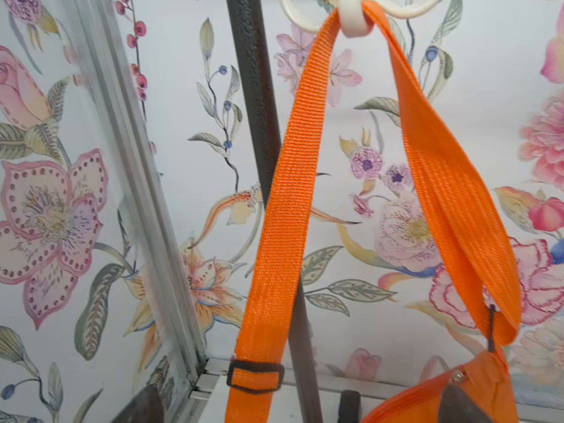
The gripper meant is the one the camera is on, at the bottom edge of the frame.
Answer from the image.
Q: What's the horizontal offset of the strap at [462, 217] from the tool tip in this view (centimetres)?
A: 8.6 centimetres right.
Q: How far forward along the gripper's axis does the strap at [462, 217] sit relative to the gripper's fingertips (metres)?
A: 0.110 metres.
